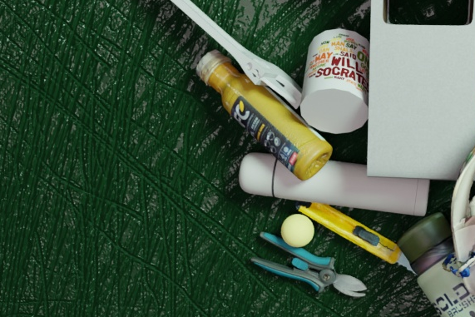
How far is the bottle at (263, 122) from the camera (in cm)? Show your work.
Edges: (201, 57), (322, 168)
Physical size parallel to the image plane ≈ 18.9 cm
Apparent size = √((322 - 201)² + (168 - 57)²) = 164 px
Focal length ≈ 760 px
Distance = focal length × physical size / apparent size = 760 × 18.9 / 164 = 87.6 cm
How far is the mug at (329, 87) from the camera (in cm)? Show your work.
Edges: (335, 28), (333, 134)
Physical size parallel to the image plane ≈ 11.9 cm
Apparent size = √((335 - 333)² + (134 - 28)²) = 106 px
Distance = focal length × physical size / apparent size = 760 × 11.9 / 106 = 85.3 cm
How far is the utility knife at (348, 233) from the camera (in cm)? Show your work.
Edges: (300, 205), (412, 269)
Physical size parallel to the image plane ≈ 15.7 cm
Apparent size = √((412 - 300)² + (269 - 205)²) = 129 px
Distance = focal length × physical size / apparent size = 760 × 15.7 / 129 = 92.5 cm
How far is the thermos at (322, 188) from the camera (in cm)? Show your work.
Edges: (238, 171), (428, 195)
Physical size parallel to the image plane ≈ 22.8 cm
Apparent size = √((428 - 238)² + (195 - 171)²) = 192 px
Distance = focal length × physical size / apparent size = 760 × 22.8 / 192 = 90.2 cm
